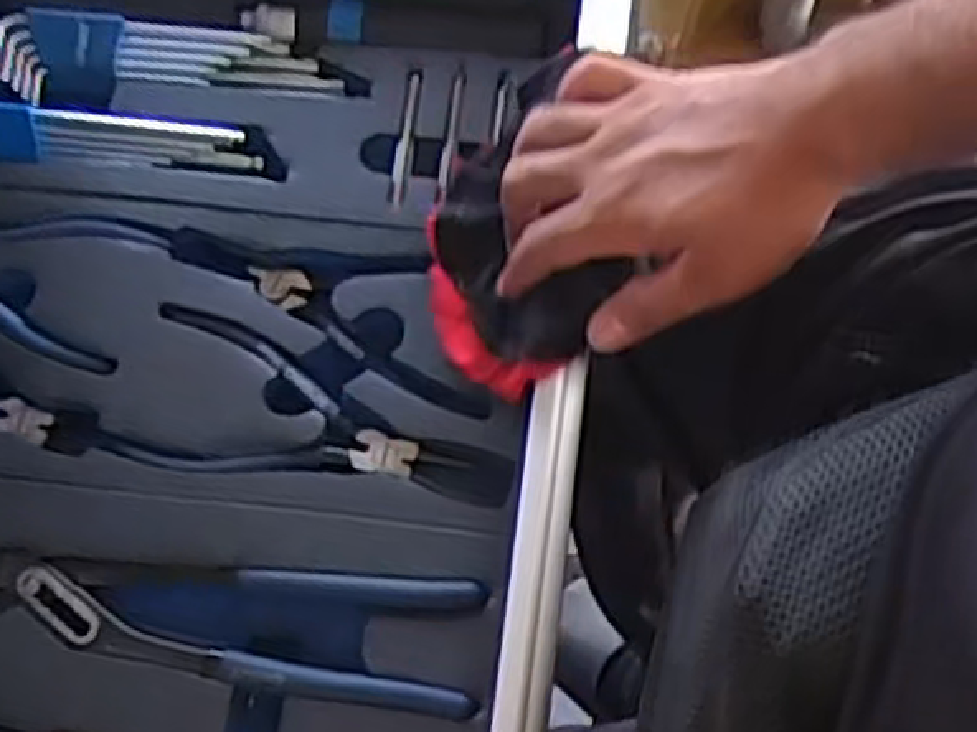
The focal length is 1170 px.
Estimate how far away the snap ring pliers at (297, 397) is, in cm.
53.7
